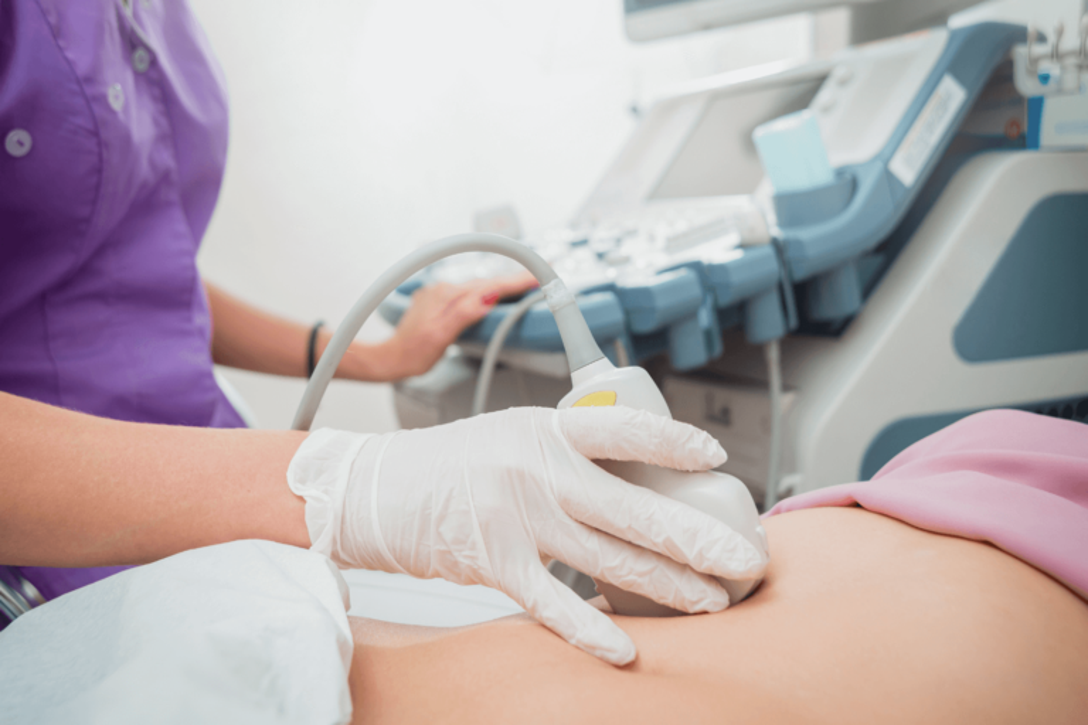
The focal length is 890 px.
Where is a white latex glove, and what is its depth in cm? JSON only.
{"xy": [526, 513], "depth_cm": 40.5}
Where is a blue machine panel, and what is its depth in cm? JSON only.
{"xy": [777, 266], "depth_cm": 64.6}
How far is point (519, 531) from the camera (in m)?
0.404
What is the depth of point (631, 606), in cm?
41.1
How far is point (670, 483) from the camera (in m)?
0.404
